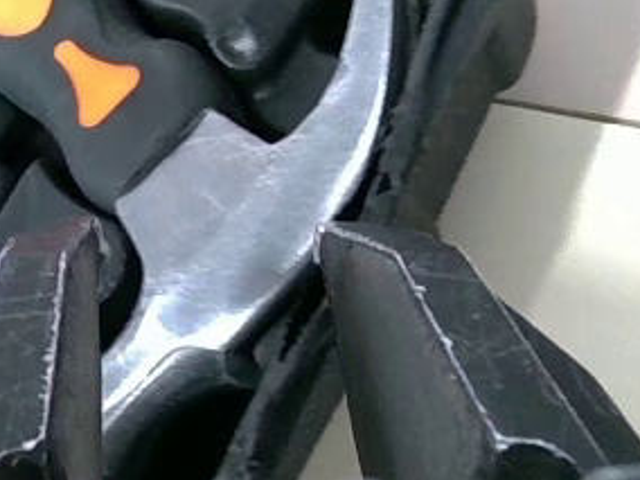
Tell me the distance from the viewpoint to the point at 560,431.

0.068 metres

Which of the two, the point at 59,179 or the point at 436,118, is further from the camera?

The point at 59,179

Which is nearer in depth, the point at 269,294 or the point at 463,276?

The point at 463,276

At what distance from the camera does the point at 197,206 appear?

0.132 metres

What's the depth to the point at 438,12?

0.131 metres

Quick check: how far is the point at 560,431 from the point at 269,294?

0.058 metres

